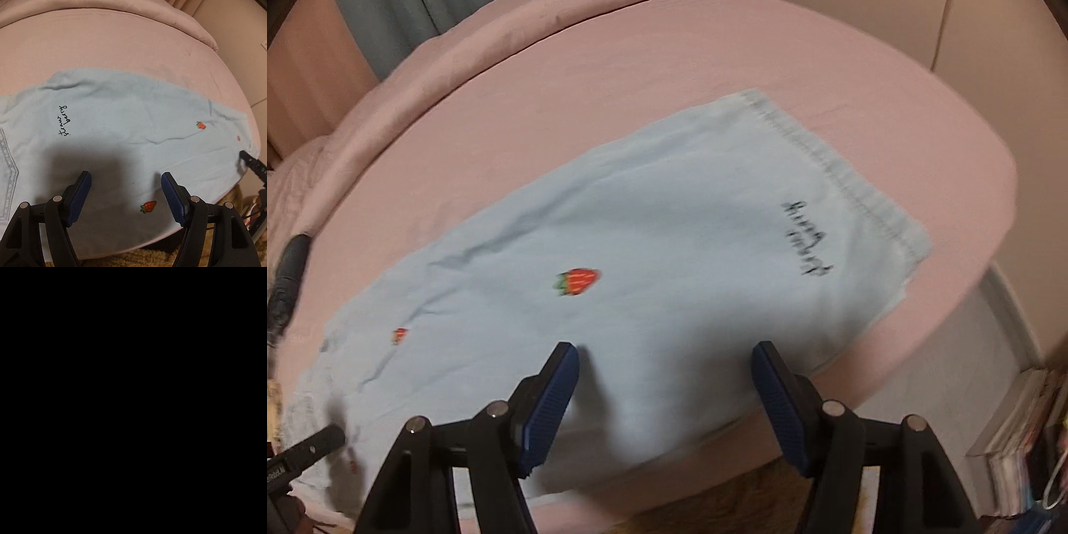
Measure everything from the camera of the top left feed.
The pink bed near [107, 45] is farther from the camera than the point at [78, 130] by 7.3 cm.
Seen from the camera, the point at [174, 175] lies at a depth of 13.6 cm.
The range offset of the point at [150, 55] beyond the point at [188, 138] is 5.2 cm.
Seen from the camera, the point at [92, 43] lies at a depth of 18.1 cm.
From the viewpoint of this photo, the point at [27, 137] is 9.4 cm away.
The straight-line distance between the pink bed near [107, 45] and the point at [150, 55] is 8.6 cm.
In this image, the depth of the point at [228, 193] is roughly 16.8 cm.
